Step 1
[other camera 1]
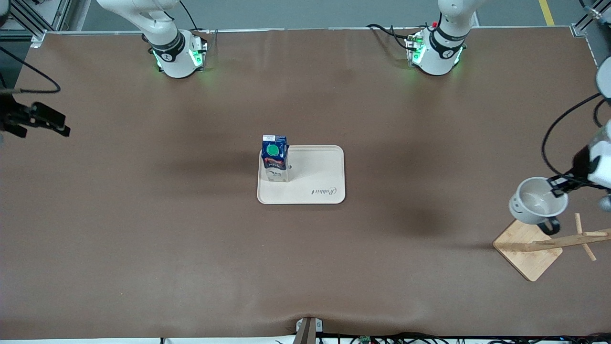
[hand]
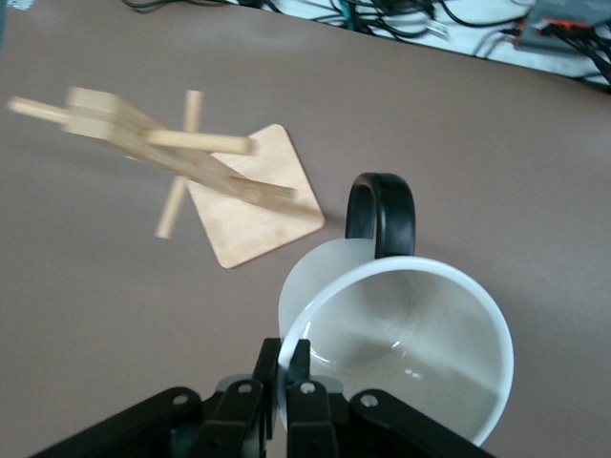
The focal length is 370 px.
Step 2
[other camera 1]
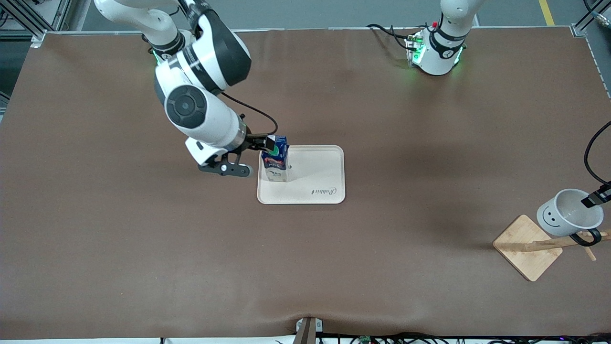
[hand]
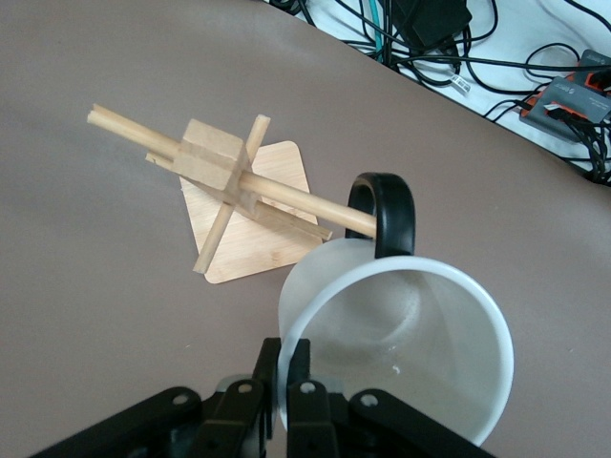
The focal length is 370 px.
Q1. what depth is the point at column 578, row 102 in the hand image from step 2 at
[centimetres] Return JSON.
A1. {"answer_cm": 50.1}

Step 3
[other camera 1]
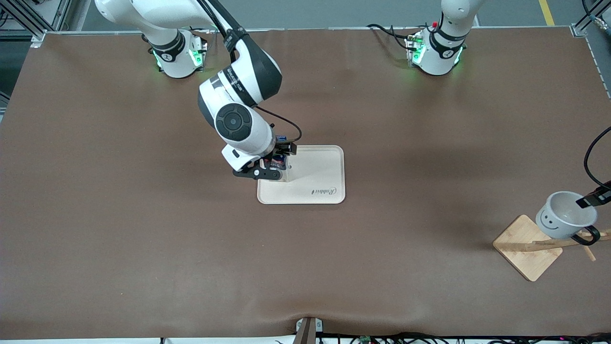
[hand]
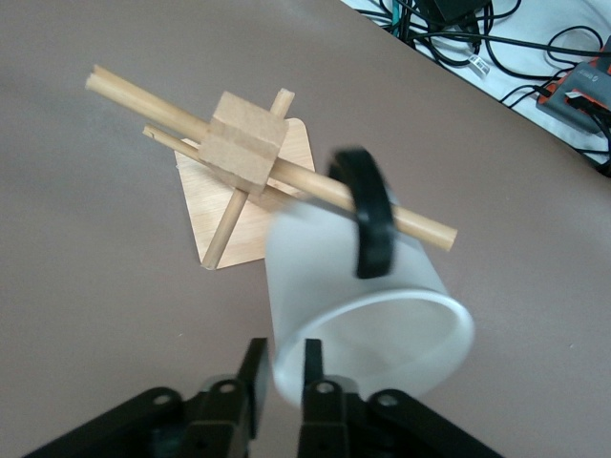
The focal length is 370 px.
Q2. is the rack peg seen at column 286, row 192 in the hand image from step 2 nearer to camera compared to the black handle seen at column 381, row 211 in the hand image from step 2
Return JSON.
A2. {"answer": false}

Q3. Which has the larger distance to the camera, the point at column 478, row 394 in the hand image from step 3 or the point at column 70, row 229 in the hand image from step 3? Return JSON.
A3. {"answer": "point at column 478, row 394 in the hand image from step 3"}

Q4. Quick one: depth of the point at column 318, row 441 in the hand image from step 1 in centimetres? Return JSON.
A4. {"answer_cm": 8.6}

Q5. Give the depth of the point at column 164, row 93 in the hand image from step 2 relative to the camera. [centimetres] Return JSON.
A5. {"answer_cm": 49.1}

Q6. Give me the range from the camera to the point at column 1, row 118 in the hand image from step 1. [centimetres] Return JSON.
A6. {"answer_cm": 58.0}

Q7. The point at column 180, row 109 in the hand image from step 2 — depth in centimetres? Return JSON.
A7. {"answer_cm": 49.3}

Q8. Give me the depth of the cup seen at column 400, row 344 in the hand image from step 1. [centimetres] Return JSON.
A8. {"answer_cm": 20.9}

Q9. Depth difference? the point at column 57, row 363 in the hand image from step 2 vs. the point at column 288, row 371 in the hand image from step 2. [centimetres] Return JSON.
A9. {"answer_cm": 33.9}

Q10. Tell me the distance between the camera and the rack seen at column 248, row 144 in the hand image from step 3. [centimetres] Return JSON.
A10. {"answer_cm": 12.6}

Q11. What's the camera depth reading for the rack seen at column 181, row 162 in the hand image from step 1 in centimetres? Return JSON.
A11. {"answer_cm": 27.7}

